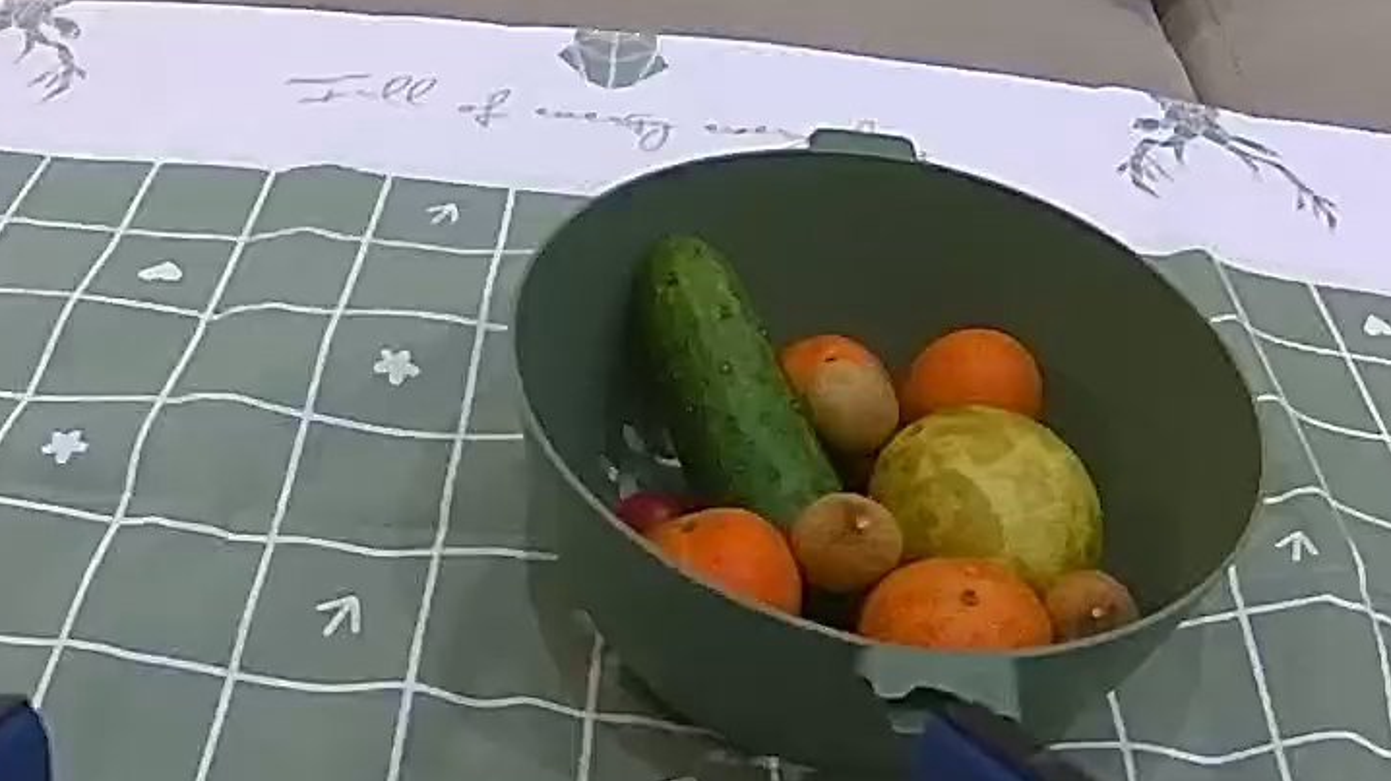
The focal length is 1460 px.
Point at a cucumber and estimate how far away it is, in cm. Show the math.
Location: (750, 450)
Endpoints: (666, 411), (776, 358)
Span in pixels = sqrt((776 - 666)**2 + (411 - 358)**2) = 122 px
True span ~ 3.3 cm
Depth = focal length * true span / span in pixels = 1460 * 3.3 / 122 = 39.5 cm
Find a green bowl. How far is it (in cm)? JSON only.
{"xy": [878, 249], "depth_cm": 42.9}
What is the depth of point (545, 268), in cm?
38.2
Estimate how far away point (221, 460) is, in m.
0.429
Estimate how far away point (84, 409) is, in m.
0.446
